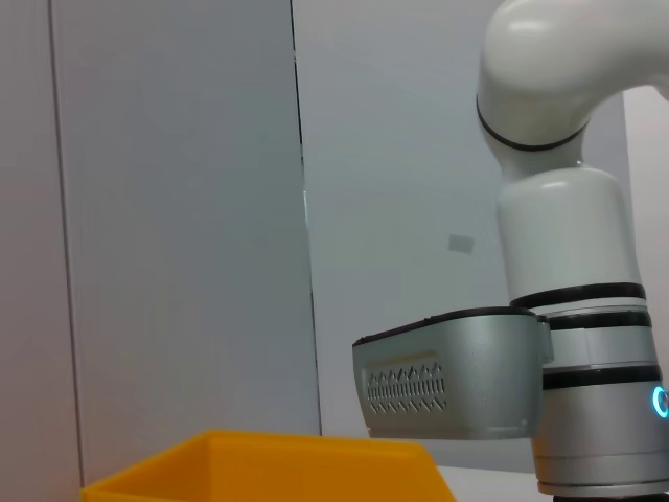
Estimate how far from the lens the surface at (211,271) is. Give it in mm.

652 millimeters

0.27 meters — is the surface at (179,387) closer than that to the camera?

No

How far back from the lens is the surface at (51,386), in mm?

461 millimeters

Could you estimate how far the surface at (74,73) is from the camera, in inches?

20.0 inches

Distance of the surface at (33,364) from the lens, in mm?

449 millimeters

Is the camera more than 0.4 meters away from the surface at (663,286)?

Yes

